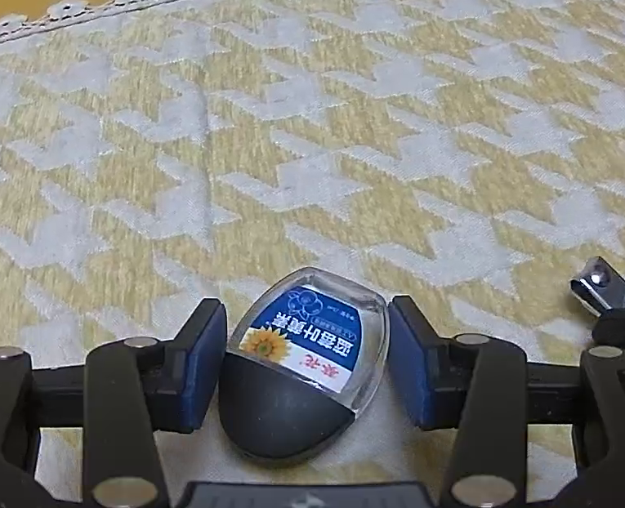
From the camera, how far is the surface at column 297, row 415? It's 5.7 inches away.
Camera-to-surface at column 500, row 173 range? Close to 8.4 inches.
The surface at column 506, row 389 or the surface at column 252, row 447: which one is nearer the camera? It's the surface at column 506, row 389.
